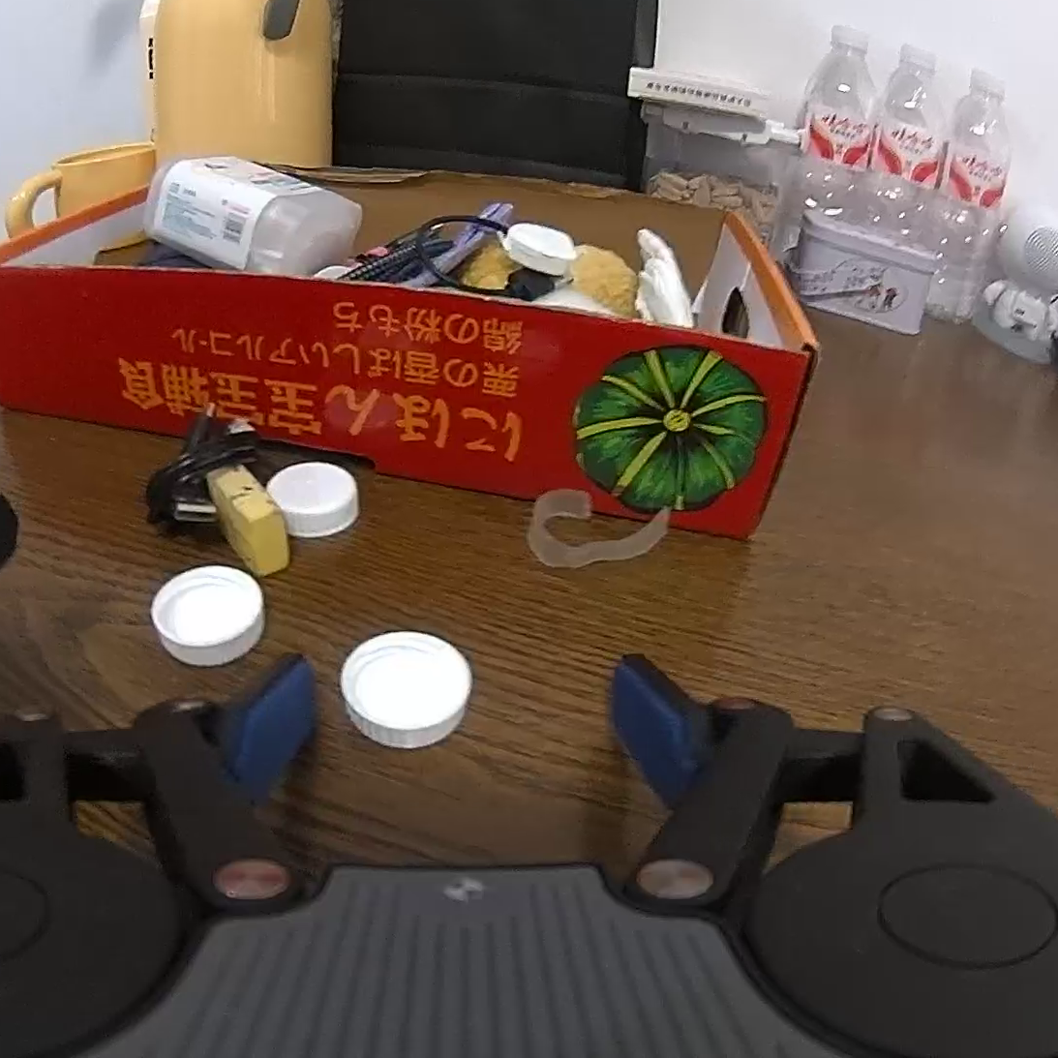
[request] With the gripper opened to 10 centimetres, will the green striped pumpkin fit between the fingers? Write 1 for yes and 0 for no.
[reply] 1
